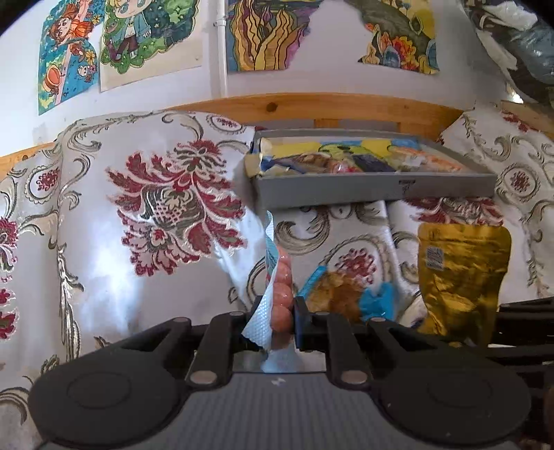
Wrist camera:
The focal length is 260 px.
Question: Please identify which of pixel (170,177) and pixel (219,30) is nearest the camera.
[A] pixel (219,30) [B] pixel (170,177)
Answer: B

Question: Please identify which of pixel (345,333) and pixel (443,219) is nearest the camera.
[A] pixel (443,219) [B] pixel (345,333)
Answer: B

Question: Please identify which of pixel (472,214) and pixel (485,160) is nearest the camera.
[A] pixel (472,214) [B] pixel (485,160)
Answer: A

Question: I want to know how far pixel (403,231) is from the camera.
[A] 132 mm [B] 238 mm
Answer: B

